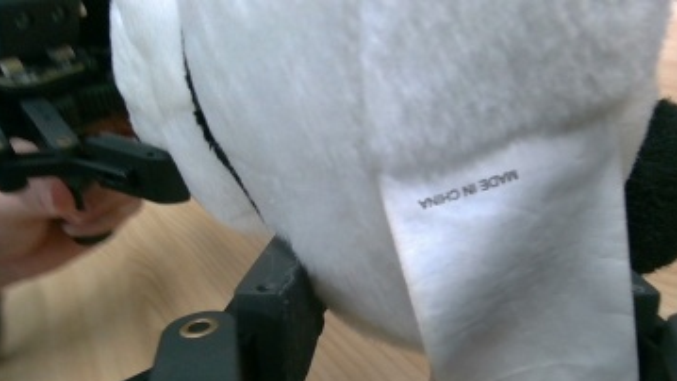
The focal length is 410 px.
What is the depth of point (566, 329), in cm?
6.5
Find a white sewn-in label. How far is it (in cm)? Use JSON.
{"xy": [506, 221], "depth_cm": 5.8}
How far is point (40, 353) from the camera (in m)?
0.323
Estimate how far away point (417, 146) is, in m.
0.057
